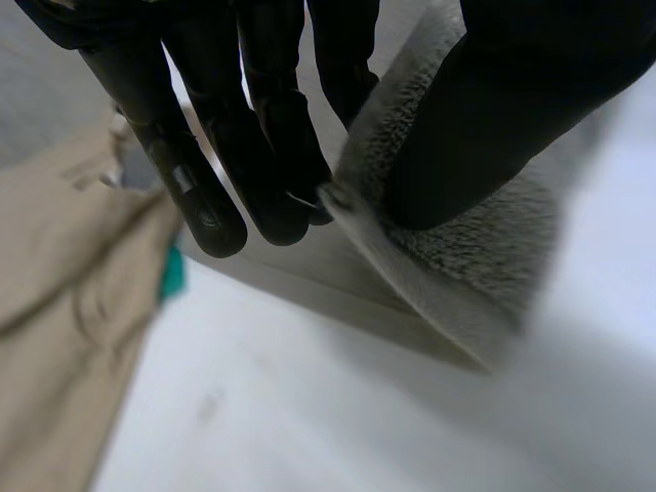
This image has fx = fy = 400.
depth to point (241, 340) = 297 mm
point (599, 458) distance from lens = 208 mm
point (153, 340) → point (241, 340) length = 80 mm
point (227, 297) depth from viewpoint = 316 mm
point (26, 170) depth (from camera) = 428 mm
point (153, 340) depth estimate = 322 mm
